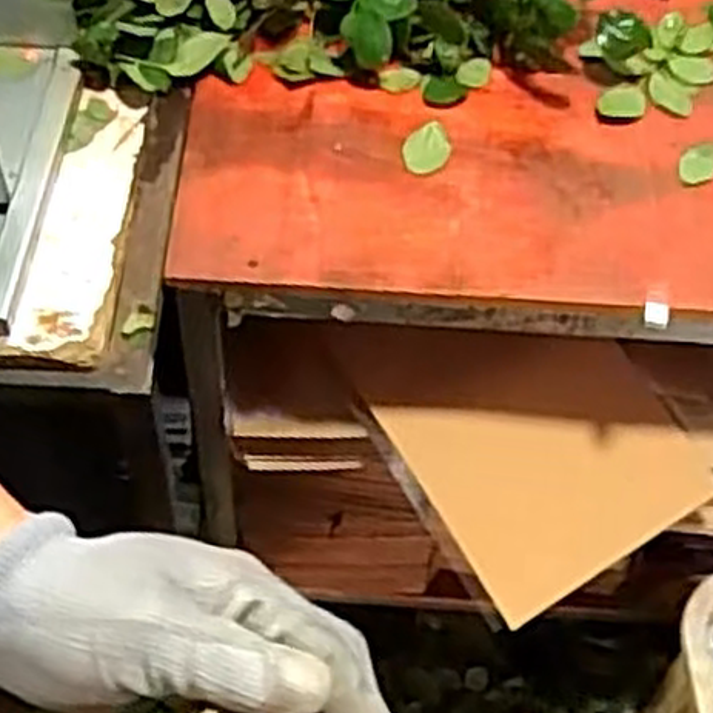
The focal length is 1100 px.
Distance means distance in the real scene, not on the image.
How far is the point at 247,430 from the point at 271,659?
573 millimetres

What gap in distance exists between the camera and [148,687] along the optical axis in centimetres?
35.8

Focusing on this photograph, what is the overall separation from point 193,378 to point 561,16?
398 mm

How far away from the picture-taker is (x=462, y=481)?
0.906 m

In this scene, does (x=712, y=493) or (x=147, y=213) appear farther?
(x=712, y=493)

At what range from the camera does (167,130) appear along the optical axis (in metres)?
0.822

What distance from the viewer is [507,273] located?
0.783m

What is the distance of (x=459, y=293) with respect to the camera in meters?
0.764

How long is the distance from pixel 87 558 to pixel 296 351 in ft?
1.712

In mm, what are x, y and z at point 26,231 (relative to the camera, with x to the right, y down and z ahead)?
(-231, -87, 757)

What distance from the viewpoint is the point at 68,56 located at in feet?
2.639

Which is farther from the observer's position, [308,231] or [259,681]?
[308,231]

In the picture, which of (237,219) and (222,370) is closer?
(237,219)

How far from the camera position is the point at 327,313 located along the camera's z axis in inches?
31.13

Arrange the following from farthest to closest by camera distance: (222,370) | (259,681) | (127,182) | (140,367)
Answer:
(222,370) → (127,182) → (140,367) → (259,681)

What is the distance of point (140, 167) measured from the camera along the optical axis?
31.73 inches

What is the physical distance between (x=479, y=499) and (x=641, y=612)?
0.486 metres

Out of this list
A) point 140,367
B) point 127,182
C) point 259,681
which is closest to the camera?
point 259,681

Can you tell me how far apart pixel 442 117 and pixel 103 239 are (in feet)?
0.895

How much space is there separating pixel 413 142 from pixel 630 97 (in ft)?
0.572

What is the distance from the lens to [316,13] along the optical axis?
878 millimetres

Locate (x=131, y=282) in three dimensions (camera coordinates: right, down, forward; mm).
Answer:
(-155, -51, 750)

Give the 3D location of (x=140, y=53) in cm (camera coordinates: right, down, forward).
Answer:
(-17.1, -24.0, 84.9)
